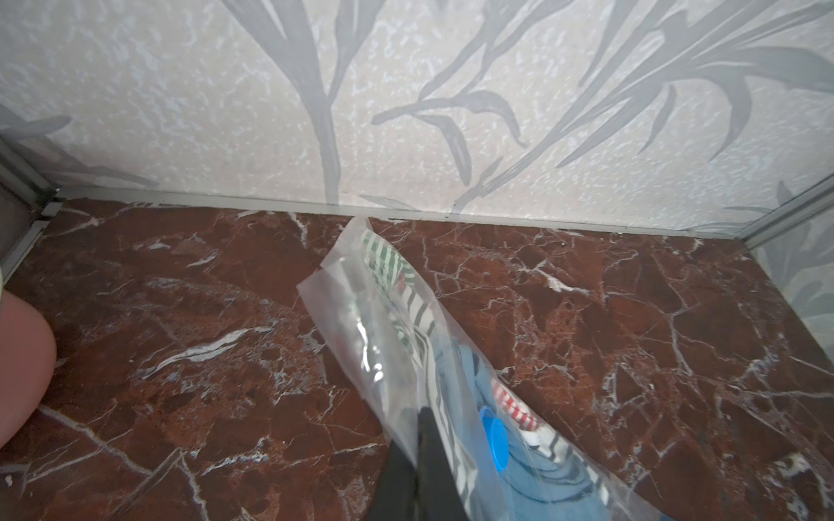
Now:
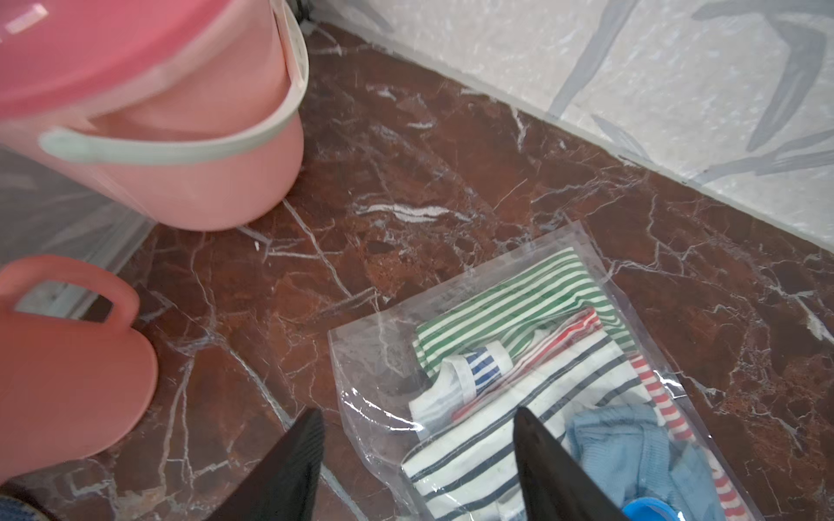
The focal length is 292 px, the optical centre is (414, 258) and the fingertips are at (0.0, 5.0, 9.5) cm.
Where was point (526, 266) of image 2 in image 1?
[334, 345]
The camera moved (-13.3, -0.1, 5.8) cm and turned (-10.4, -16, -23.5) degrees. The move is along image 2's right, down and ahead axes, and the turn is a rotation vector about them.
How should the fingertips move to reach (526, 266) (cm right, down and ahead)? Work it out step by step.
In image 1: (334, 345)
Lens distortion: small
With the camera's turn undone = (334, 345) rotated by (10.4, 16, 23.5) degrees = (401, 268)
Shift in x = 401 - 526 = -125 px
Pixels from centre = 401 - 414 = -13 px
Depth = (focal length × move right - pixels from centre × move ahead) / shift = (292 × (-13.3) - (-13) × 5.8) / (-125) = (-3883.6 - (-75.4)) / (-125) = -3808.2 / (-125) = 30.5 cm
Right of the camera = (x - centre x) × depth / focal length = (526 - 414) × 30.5 / 292 = 11.7 cm
Down from the camera = (y - centre y) × depth / focal length = (266 - 258) × 30.5 / 292 = 0.8 cm
Offset = (right, down, depth) - fingertips = (11.7, 0.8, 30.5) - (0.0, 5.0, 9.5) = (11.7, -4.2, 21.0) cm
If I closed now, would that point be between the fingertips? no
